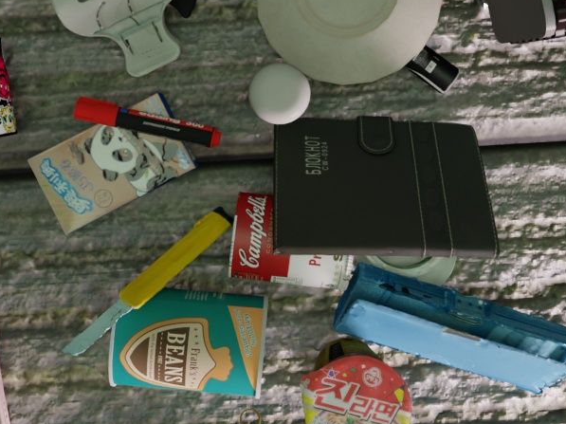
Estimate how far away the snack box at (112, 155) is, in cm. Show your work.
Opposite edges: (38, 182), (171, 113)
Actual span across the view ≈ 15.4 cm
Span in the image = √((171 - 38)² + (182 - 113)²) = 150 px
Focal length ≈ 870 px
Depth = focal length · actual span / span in the image = 870 · 15.4 / 150 = 89.3 cm
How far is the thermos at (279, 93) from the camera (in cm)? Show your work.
Opposite edges: (248, 93), (311, 93)
Actual span across the view ≈ 5.7 cm
Span in the image = 311 - 248 = 63 px
Depth = focal length · actual span / span in the image = 870 · 5.7 / 63 = 78.7 cm
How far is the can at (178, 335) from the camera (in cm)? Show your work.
Opposite edges: (109, 335), (263, 347)
Actual span across the view ≈ 15.2 cm
Span in the image = √((263 - 109)² + (347 - 335)²) = 154 px
Depth = focal length · actual span / span in the image = 870 · 15.2 / 154 = 85.9 cm
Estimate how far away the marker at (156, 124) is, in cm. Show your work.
Opposite edges: (74, 106), (219, 140)
Actual span across the view ≈ 14.8 cm
Span in the image = √((219 - 74)² + (140 - 106)²) = 149 px
Depth = focal length · actual span / span in the image = 870 · 14.8 / 149 = 86.4 cm
